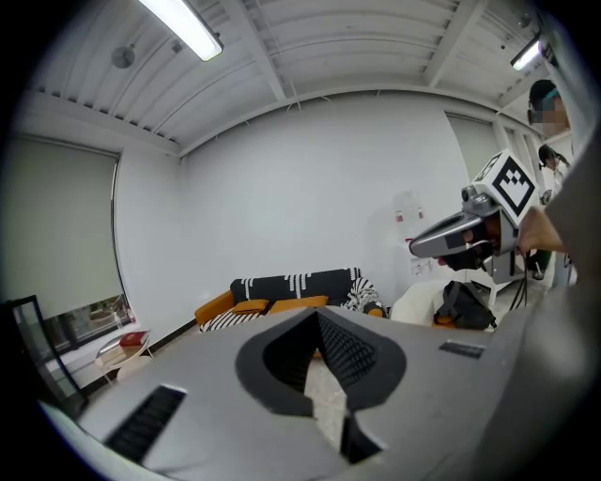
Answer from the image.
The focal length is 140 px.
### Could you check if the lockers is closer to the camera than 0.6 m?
Lockers not visible

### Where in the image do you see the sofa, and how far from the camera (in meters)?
(295, 286), 1.41 m

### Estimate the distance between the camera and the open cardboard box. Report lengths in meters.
No open cardboard box visible

